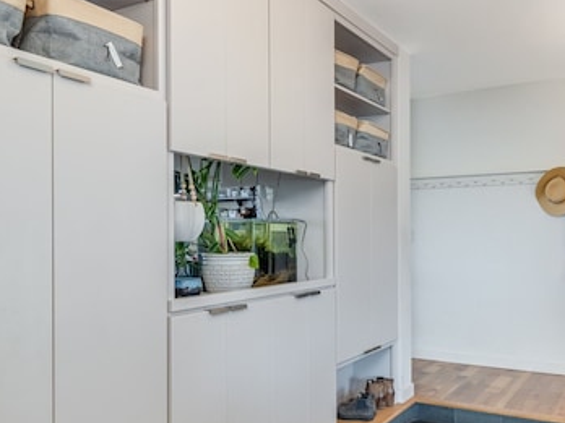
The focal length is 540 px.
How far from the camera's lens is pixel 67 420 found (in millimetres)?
1588

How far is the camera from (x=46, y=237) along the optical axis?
1568 mm

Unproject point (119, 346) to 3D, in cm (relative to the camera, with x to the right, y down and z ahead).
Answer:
(-51, 43, 174)

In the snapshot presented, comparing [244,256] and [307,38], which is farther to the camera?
[307,38]

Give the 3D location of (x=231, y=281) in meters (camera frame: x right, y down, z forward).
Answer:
(-0.20, 0.29, 2.22)

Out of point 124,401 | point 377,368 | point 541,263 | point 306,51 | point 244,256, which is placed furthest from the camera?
point 541,263

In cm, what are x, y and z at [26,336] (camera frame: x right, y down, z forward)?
(-68, 34, 151)

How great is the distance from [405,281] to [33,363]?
2.54 metres

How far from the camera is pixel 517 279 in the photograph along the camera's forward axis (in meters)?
4.37

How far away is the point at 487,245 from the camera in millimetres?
4535

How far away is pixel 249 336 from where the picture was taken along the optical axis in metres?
2.23

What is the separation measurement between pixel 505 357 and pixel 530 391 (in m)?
0.74

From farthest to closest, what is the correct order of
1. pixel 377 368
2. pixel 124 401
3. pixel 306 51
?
pixel 377 368 → pixel 306 51 → pixel 124 401

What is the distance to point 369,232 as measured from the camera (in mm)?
3174

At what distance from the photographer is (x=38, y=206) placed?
155 cm

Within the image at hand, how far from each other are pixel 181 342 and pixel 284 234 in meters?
0.91

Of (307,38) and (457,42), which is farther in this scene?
(457,42)

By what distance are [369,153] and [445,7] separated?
2.97 feet

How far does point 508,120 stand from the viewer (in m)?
4.49

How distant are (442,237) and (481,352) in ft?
3.50

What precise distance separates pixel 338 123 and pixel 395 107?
71 cm

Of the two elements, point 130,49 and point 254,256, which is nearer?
point 130,49

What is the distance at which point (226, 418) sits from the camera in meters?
2.10
